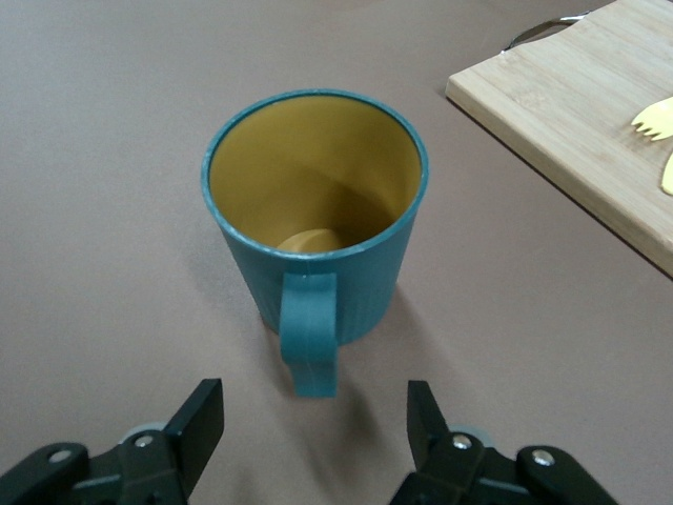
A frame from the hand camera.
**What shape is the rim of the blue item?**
Its rim is round.

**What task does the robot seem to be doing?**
Possibly reaching for the mug

**What distance separates the yellow fork at [654, 119] from the camera? A rough figure will do. Write numbers in words.**
Eleven inches.

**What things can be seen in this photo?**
Mug, board, yellow utensils, gripper fingers

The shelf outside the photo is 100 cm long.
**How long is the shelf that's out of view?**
The shelf is 100 cm long.

